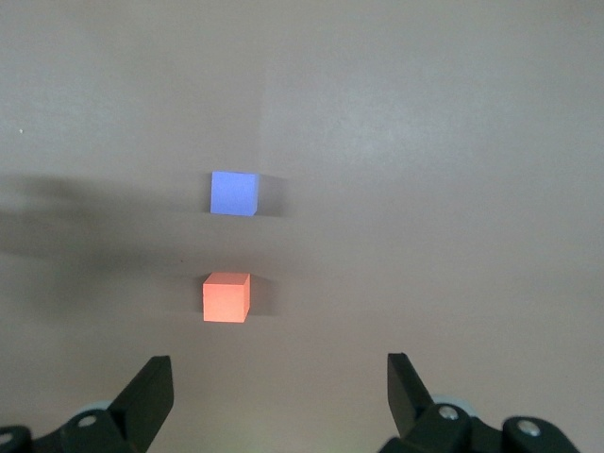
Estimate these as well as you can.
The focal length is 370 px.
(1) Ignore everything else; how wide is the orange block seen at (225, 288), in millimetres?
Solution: The orange block seen at (225, 288): about 69 millimetres.
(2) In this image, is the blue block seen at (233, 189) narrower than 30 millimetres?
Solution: no
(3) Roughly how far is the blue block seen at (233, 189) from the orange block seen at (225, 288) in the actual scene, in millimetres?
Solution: Just about 150 millimetres.
